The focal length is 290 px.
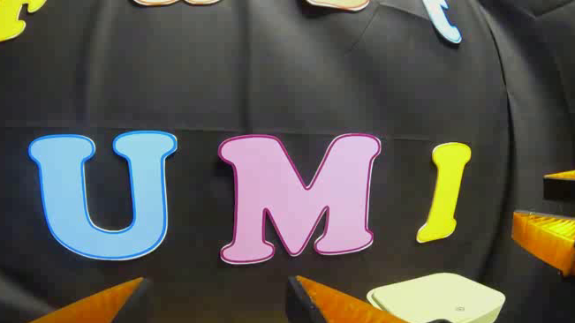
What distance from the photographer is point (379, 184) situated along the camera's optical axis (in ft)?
2.041

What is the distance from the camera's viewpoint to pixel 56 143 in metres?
0.413

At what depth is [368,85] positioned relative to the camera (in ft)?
2.053

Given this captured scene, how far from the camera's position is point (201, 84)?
1.672ft

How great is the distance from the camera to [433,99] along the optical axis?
0.654 meters

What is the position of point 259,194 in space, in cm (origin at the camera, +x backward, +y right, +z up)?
(-55.1, -5.4, -7.4)

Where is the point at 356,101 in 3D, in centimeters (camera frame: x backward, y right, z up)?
(-61.1, 15.9, 14.8)

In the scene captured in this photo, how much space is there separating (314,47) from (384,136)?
272mm

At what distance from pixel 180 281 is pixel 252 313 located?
205 millimetres

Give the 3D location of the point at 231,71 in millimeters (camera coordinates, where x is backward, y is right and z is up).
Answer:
(-525, -104, 204)

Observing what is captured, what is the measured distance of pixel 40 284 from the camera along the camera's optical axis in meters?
0.422

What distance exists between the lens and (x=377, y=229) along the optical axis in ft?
2.056

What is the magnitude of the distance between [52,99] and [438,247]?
3.392 feet

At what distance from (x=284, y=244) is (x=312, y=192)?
137 millimetres

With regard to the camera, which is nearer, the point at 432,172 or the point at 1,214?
the point at 1,214

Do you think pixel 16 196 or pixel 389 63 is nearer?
pixel 16 196

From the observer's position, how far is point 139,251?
48.4 cm

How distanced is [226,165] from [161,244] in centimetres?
22.7

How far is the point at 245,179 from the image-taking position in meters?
0.541

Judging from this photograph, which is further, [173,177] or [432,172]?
[432,172]

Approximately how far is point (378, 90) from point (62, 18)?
76.1cm
